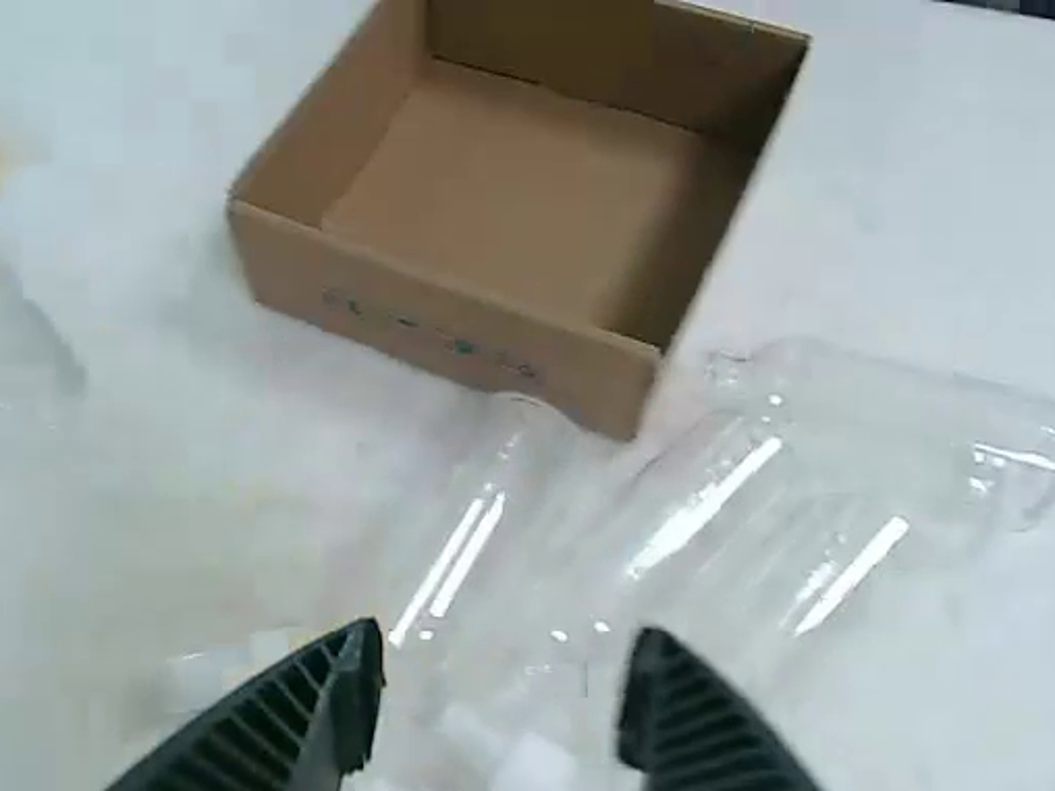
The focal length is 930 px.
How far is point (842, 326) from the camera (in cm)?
34.7
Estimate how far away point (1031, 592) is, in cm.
29.9
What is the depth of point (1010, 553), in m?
0.305
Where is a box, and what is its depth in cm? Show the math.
Position in the image: (526, 187)
Opposite edges: (313, 81), (718, 243)
Size in pixels = √((718 - 313)² + (243 - 81)²) = 436 px
Real size ≈ 16.5 cm
Depth = focal length · real size / size in pixels = 930 · 16.5 / 436 = 35.2 cm
